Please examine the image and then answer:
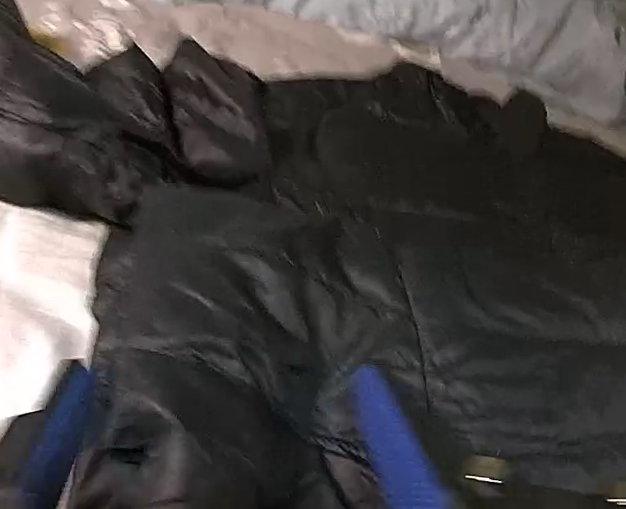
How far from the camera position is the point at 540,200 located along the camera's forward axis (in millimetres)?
348

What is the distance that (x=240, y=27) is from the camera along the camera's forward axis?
0.474 metres

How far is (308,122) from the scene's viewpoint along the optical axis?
1.092 feet

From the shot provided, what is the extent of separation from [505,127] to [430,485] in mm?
401

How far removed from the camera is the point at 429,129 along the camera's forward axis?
0.360 metres

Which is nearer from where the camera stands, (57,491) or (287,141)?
(57,491)

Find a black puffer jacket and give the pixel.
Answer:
(476, 258)

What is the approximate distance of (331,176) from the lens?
0.289 metres

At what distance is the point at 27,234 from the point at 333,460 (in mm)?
158

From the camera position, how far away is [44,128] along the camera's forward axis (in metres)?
0.187

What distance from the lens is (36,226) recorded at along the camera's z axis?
0.197m

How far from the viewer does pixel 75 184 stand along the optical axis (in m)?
0.195

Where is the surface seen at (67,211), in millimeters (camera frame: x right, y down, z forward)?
(-107, -18, 203)

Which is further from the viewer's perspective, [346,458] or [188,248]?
[188,248]

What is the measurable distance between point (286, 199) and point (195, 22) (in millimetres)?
300

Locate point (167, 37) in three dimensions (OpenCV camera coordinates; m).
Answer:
(-0.128, -0.199, 0.420)

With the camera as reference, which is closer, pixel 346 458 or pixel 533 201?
pixel 346 458

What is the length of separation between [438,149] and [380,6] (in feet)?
0.956
